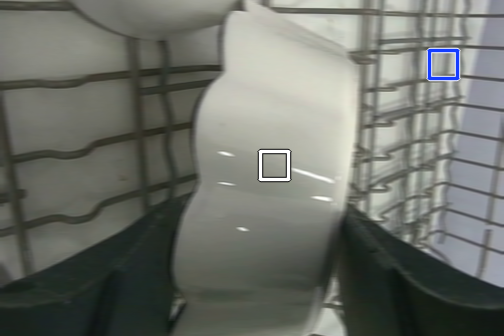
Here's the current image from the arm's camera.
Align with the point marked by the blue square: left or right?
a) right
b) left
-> a)
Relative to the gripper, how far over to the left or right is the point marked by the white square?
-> Right 0.2in.
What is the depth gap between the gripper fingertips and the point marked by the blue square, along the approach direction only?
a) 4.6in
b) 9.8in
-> b)
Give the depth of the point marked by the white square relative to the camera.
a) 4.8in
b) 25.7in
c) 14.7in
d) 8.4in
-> a)
